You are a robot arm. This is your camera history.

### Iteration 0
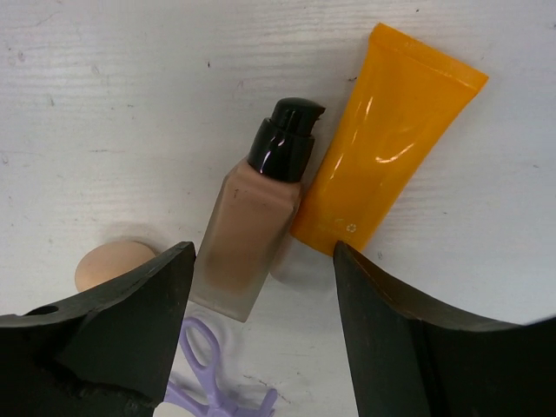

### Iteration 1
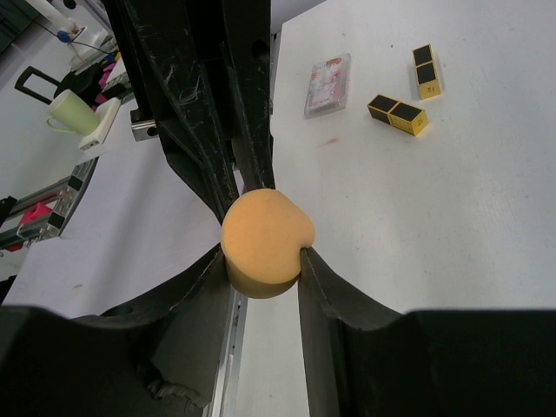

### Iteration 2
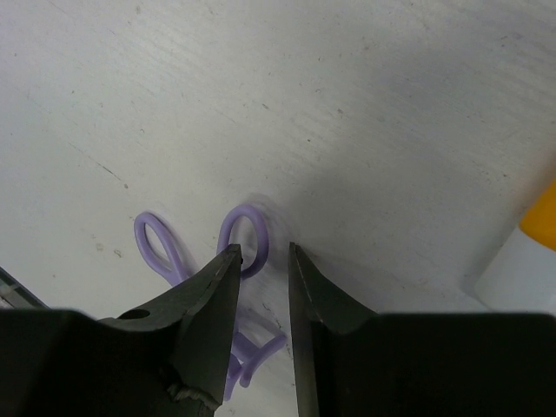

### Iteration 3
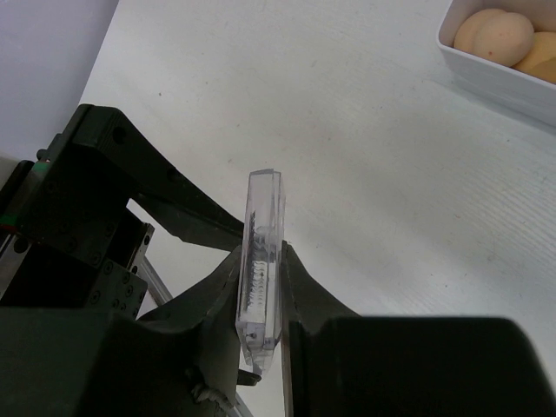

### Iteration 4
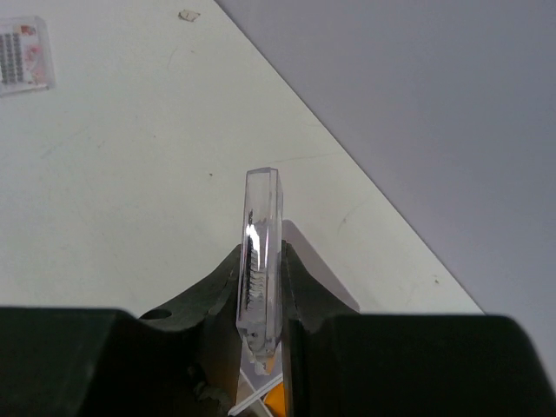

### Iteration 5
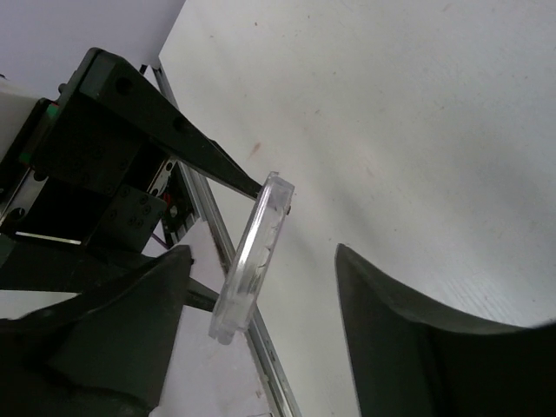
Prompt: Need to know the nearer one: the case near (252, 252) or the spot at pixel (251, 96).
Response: The case near (252, 252).

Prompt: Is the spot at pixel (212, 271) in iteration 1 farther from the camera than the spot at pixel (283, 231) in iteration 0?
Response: No.

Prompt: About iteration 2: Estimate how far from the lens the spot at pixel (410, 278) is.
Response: 13.2 centimeters.

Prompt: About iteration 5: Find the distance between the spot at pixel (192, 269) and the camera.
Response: 52.7 centimeters.

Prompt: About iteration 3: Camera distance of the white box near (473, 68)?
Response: 22.7 centimeters.

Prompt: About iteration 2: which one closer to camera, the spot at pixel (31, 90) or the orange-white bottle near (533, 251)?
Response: The orange-white bottle near (533, 251).

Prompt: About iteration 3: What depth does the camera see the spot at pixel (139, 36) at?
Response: 58.5 centimeters.

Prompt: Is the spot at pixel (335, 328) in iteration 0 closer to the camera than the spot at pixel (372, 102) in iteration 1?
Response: Yes.

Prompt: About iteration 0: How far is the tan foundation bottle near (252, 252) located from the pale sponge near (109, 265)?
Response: 7.3 centimeters.

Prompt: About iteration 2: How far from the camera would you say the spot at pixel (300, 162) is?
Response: 13.2 centimeters.

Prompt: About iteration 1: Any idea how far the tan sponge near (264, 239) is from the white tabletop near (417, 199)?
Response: 27.5 centimeters.

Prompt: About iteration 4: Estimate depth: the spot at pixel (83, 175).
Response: 40.0 centimeters.

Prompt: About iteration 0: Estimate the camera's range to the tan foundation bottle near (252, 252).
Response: 14.1 centimeters.

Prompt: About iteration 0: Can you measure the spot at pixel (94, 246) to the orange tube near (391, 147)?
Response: 16.6 centimeters.

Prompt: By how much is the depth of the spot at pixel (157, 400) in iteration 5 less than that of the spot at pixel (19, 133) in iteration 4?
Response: 30.1 centimeters.

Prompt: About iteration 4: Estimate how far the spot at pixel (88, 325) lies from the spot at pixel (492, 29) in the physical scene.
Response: 29.4 centimeters.

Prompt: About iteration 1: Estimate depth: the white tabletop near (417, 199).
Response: 35.4 centimeters.

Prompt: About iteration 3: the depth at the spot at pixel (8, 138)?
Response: 68.1 centimeters.

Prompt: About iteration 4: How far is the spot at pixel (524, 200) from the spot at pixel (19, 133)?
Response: 54.3 centimeters.

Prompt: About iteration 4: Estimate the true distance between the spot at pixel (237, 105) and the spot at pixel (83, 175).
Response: 21.2 centimeters.

